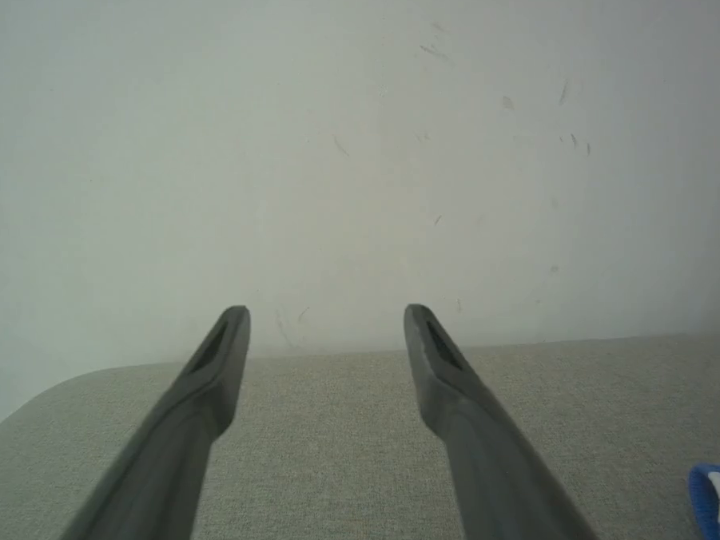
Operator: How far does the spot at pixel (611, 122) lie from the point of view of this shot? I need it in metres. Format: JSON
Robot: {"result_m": 0.47}
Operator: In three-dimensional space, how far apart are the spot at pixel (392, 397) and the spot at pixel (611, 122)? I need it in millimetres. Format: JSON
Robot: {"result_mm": 413}
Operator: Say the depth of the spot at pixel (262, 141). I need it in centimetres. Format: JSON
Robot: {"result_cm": 47}
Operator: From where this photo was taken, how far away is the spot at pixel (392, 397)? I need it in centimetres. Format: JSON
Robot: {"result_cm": 37}
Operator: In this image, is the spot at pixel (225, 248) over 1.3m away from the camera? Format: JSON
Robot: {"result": false}
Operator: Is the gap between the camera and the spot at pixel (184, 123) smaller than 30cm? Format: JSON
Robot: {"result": false}
